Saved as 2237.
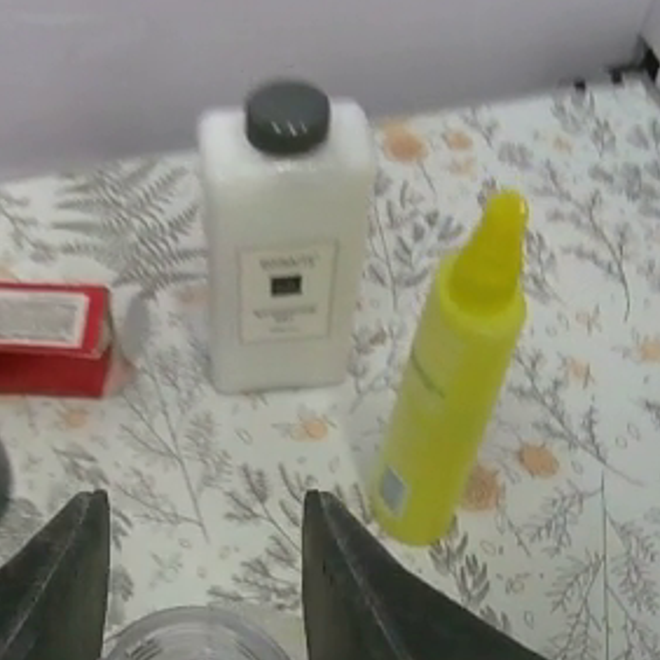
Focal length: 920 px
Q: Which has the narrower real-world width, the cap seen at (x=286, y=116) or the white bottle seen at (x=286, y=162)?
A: the cap
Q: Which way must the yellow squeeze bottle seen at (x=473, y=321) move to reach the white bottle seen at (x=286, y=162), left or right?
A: left
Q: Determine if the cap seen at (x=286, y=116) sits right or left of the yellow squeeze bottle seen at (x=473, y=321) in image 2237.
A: left
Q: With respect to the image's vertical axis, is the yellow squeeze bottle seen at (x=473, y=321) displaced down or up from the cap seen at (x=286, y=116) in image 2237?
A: down
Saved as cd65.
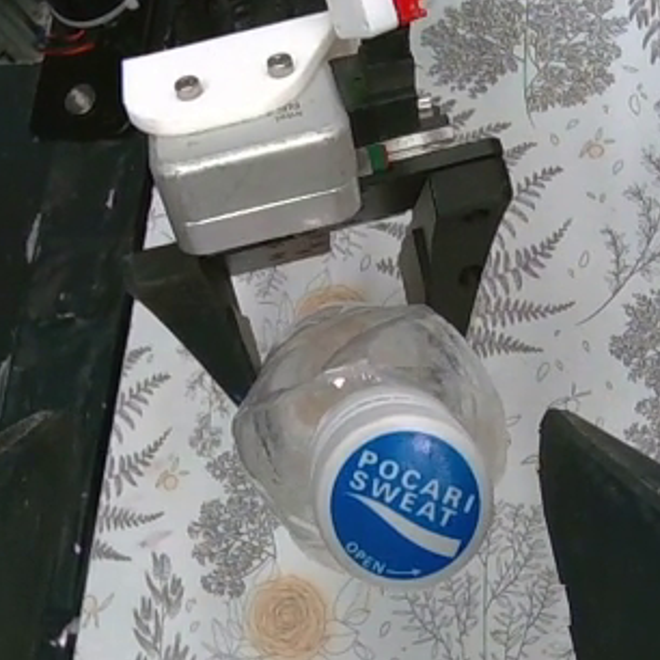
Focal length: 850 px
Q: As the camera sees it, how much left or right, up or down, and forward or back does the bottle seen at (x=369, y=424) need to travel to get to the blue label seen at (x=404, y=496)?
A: 0.5 centimeters to the right / 1.2 centimeters down / 0.1 centimeters back
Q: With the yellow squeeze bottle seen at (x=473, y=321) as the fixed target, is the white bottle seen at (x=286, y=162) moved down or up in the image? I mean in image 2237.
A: down
